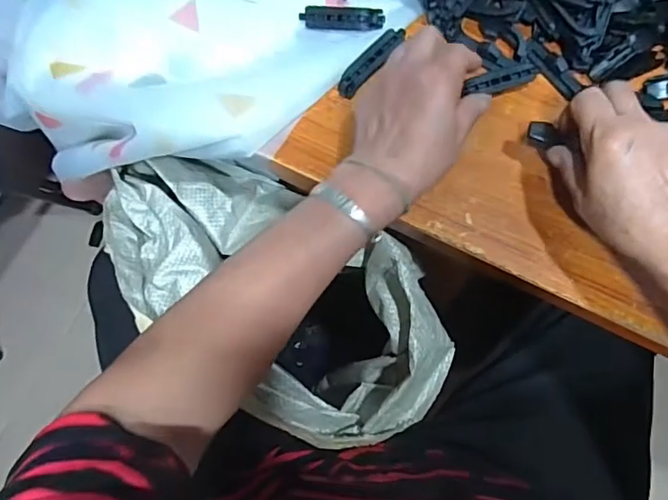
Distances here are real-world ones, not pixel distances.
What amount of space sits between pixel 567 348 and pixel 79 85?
51.8 centimetres

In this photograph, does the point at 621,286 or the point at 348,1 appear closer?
the point at 621,286

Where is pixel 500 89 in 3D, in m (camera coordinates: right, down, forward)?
(0.143, -0.137, 0.426)

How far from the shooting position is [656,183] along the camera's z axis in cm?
30.1

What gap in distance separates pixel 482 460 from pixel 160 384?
0.32 meters

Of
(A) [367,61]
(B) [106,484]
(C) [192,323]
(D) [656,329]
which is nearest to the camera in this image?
(B) [106,484]

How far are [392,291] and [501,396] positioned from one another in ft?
0.53

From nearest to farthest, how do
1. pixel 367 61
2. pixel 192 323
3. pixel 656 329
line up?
pixel 192 323
pixel 656 329
pixel 367 61

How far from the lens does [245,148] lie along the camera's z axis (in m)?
0.44

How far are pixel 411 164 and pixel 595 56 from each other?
0.707ft

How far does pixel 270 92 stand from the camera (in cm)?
45.2

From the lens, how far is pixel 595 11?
405 mm

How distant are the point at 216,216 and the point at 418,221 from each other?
24.4 cm

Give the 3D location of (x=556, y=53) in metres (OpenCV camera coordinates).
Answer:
(0.197, -0.173, 0.438)

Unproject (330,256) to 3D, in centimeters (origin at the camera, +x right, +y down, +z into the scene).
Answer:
(-0.1, 0.5, 33.6)

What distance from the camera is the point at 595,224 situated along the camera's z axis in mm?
331

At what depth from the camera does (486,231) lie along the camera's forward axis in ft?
1.32

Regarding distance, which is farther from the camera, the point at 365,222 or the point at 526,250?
the point at 526,250

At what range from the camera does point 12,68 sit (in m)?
0.49

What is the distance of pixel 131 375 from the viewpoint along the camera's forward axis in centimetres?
29.0

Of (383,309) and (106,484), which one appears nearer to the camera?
(106,484)

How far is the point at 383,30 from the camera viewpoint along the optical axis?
446mm
